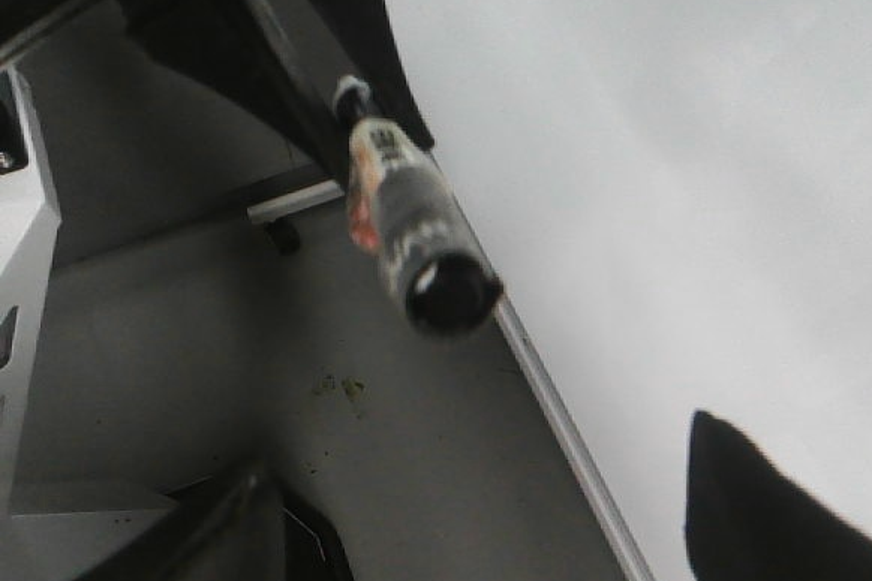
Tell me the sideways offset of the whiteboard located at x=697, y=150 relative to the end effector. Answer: Right by 10.9 cm.
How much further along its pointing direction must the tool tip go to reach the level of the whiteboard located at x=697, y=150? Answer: 28.7 cm.
